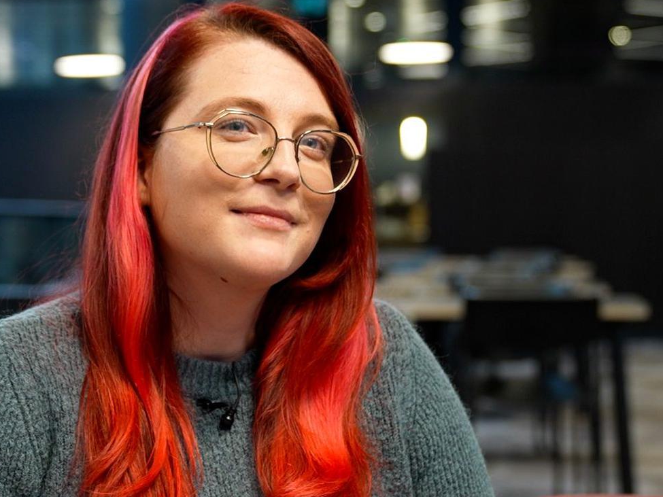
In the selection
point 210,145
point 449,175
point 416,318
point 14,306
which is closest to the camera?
point 210,145

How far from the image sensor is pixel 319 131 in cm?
120

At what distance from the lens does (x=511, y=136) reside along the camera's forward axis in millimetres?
10964

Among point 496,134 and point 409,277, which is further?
point 496,134

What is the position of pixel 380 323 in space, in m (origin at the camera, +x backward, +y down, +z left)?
(-1.35, 0.10, -0.07)

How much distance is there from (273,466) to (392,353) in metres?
0.24

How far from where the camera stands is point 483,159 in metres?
10.5

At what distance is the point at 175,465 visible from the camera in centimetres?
112

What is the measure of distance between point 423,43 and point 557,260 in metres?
2.94

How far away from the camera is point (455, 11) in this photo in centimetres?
1079

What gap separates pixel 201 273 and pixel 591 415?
3037mm

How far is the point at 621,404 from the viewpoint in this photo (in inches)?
152

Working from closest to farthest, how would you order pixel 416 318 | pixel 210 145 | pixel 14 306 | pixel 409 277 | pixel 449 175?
pixel 210 145, pixel 14 306, pixel 416 318, pixel 409 277, pixel 449 175

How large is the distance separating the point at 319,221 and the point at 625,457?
115 inches

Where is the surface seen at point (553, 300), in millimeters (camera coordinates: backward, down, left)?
(-3613, 183, -788)

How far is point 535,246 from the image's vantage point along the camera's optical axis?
10.5 metres

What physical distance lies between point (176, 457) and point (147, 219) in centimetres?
29

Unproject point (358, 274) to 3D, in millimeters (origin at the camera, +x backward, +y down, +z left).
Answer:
(-1324, 34, -35)

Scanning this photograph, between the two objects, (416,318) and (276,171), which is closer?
(276,171)

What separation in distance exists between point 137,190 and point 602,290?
3.53 meters

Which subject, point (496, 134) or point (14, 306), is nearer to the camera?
point (14, 306)

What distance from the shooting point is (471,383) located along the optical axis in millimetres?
4463

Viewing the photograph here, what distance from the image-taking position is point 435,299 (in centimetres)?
400
